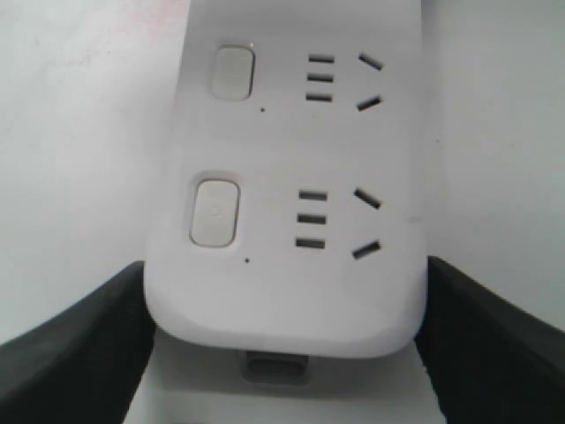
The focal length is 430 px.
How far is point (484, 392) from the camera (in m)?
0.085
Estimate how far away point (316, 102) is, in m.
0.110
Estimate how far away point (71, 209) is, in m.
0.137
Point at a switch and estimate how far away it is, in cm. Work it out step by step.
Position in the image: (214, 214)
Edges: (210, 247), (219, 180)
Size in the image = √((219 − 210)² + (247 − 180)²) = 68 px
Real size ≈ 1.6 cm
Distance from the camera = focal length × real size ÷ size in the image = 430 × 1.6 ÷ 68 = 10.1 cm
